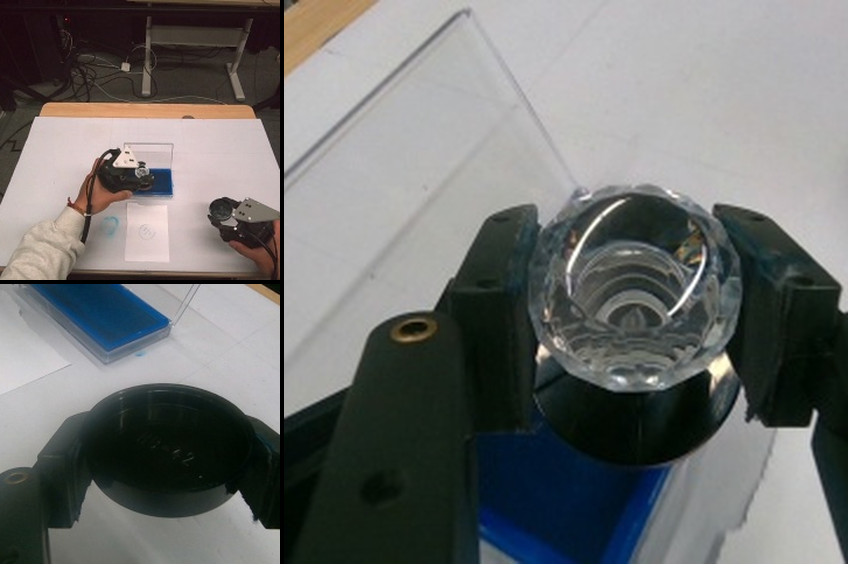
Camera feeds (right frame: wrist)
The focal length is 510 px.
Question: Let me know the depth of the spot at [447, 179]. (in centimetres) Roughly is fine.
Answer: 22 centimetres

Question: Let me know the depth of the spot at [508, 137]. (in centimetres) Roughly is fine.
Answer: 24 centimetres

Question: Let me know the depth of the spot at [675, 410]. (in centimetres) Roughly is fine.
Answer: 11 centimetres

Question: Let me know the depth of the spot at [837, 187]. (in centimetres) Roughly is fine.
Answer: 22 centimetres

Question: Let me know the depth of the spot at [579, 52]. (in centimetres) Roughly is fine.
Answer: 30 centimetres

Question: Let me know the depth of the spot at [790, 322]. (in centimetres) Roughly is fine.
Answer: 8 centimetres

